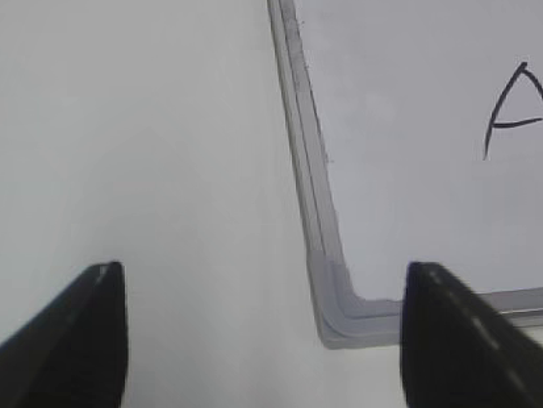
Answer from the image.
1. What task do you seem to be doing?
You seem to be writing on or wiping a small whiteboard, though it's not clear which.
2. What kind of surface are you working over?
A plain, whitish tabletop-like surface
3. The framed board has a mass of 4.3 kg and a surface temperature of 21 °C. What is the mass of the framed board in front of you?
The framed board has a mass of 4.3 kg.
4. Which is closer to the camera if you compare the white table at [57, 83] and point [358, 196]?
point [358, 196]
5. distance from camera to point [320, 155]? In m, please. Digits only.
0.41
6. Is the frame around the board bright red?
No, the frame is grey.
